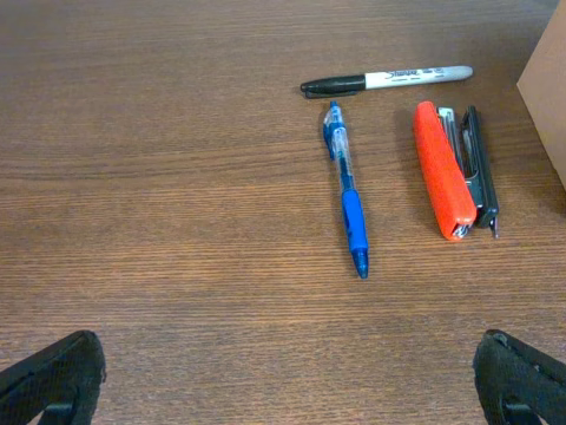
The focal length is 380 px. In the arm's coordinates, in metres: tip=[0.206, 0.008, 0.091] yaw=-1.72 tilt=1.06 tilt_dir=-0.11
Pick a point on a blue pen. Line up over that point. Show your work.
Blue pen: at (335, 133)
Spot straight below the gripper: (304, 410)
Gap right in the image ≈ 0.023 m
Gap up in the image ≈ 0.174 m
Image right, in the arm's axes = (cos(yaw), sin(yaw)) = (cos(-1.72), sin(-1.72)) = (-0.149, -0.989)
Image up, in the arm's axes = (-sin(yaw), cos(yaw)) = (0.989, -0.149)
Move = gap right · image right + gap up · image up = 0.023 · (-0.149, -0.989) + 0.174 · (0.989, -0.149) = (0.169, -0.049) m
New position = tip + move = (0.206, 0.008) + (0.169, -0.049) = (0.375, -0.041) m
Length of the move = √(0.169² + (-0.049)²) = 0.176 m
Already lined up (within 0.02 m)? 0.176 ≥ 0.02, so no
